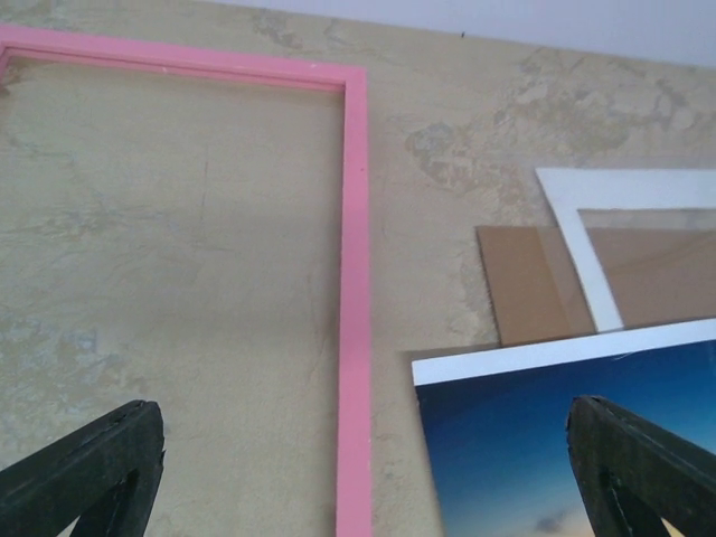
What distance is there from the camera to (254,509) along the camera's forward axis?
0.843 feet

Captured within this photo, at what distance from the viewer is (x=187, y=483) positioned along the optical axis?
258mm

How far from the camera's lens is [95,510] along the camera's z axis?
80 mm

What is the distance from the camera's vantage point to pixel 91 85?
386mm

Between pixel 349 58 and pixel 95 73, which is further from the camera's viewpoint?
pixel 349 58

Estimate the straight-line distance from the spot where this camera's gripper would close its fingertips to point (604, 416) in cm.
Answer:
4.7

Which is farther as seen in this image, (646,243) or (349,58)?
(349,58)

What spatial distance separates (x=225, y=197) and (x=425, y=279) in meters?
0.17

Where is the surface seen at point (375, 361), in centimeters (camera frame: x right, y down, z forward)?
(1.1, 6.5, 30.9)

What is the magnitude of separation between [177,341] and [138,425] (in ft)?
0.74

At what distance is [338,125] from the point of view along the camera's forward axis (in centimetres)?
40.6

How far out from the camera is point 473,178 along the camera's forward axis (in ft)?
1.31

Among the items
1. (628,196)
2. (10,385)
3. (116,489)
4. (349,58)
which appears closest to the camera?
(116,489)

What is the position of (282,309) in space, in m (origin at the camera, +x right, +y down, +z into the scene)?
(-0.056, 0.028, 0.316)

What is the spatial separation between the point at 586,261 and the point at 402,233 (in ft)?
0.53

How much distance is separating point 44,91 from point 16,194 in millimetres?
110

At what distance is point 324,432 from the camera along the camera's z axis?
28.2 cm

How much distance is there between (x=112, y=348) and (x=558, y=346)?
0.32 meters

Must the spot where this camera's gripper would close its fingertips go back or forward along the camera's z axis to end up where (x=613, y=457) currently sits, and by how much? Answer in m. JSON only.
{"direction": "back", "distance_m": 0.018}

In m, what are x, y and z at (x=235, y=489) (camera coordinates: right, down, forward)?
(-0.075, 0.132, 0.260)

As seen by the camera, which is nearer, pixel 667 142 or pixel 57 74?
pixel 57 74

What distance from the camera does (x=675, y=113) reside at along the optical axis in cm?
48.7

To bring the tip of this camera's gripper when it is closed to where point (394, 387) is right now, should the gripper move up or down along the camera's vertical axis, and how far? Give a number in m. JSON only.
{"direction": "down", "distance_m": 0.048}

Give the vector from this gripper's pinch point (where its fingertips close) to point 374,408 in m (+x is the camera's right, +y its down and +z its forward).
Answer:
(0.009, 0.060, 0.198)

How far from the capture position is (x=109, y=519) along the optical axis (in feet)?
0.26

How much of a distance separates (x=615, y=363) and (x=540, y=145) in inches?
8.66

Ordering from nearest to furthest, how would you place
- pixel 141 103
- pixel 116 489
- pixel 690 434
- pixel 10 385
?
pixel 116 489
pixel 10 385
pixel 690 434
pixel 141 103
